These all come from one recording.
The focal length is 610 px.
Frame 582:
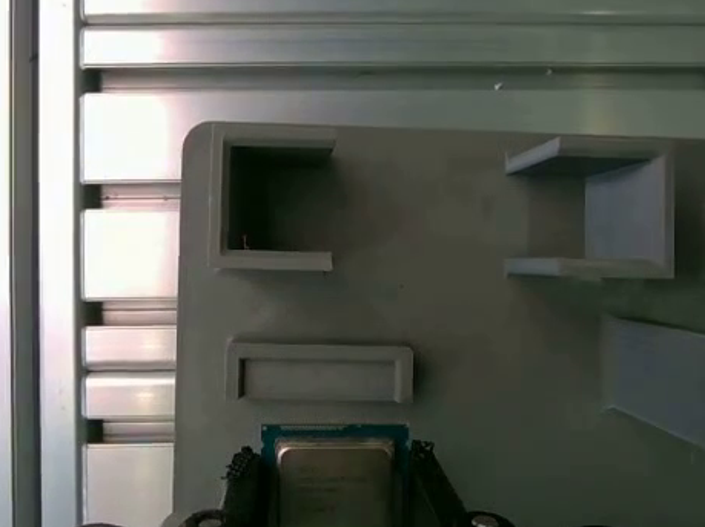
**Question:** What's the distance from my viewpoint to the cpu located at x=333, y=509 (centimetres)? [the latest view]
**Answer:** about 14.6cm

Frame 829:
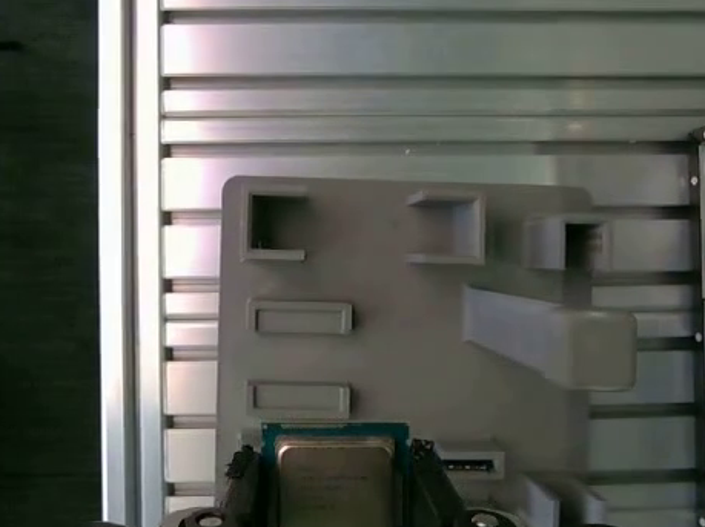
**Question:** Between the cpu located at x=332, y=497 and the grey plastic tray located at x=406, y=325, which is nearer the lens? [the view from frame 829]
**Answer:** the cpu

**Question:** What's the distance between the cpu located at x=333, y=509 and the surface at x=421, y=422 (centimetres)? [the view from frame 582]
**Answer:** about 6.6cm

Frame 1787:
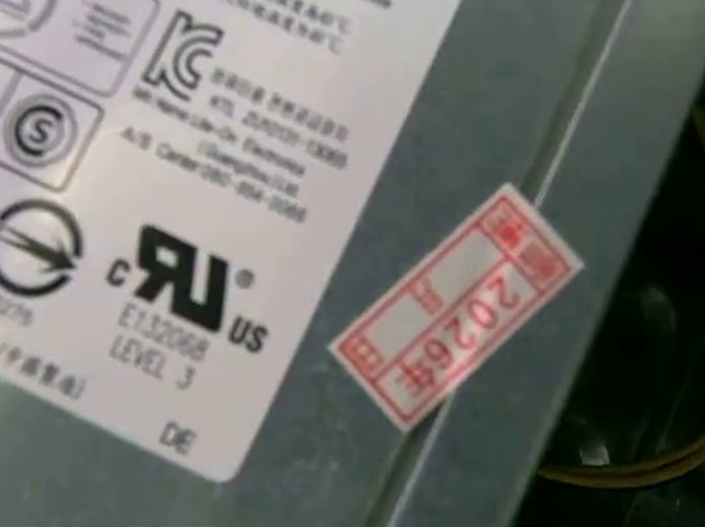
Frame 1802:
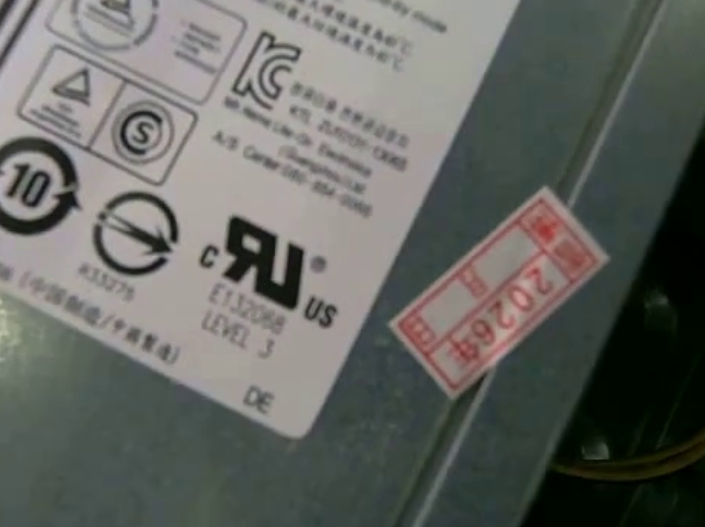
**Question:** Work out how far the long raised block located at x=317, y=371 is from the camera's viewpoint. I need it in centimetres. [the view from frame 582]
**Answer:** about 19.2cm

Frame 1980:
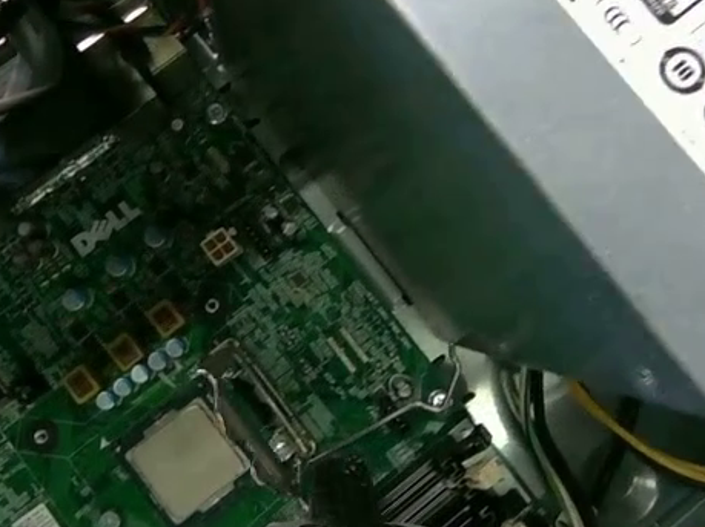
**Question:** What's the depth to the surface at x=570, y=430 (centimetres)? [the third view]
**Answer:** about 19.6cm

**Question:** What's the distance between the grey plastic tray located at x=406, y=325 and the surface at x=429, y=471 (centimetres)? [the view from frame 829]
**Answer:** about 21.5cm

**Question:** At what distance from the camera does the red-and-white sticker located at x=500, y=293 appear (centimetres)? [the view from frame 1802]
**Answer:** about 4.4cm

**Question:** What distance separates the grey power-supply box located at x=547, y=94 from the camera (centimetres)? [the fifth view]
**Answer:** about 8.4cm

